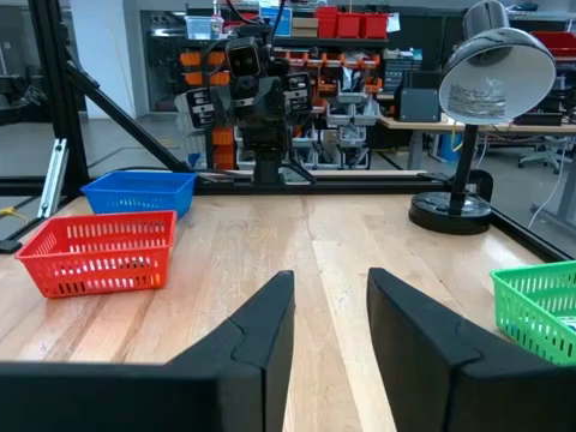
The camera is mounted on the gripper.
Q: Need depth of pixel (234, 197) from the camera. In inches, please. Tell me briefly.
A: Pixel (234, 197) sits 29.1 in from the camera.
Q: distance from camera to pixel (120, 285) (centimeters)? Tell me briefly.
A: From where the picture was taken, pixel (120, 285) is about 41.9 cm away.
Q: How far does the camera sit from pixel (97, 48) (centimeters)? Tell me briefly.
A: From the viewpoint of this photo, pixel (97, 48) is 474.3 cm away.
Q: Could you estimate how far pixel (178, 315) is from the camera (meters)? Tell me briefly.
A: Measured from the camera, pixel (178, 315) is 0.394 m away.
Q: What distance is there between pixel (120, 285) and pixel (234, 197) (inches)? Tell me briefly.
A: The vector from pixel (120, 285) to pixel (234, 197) has a length of 13.7 in.
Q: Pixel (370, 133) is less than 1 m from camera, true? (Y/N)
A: N
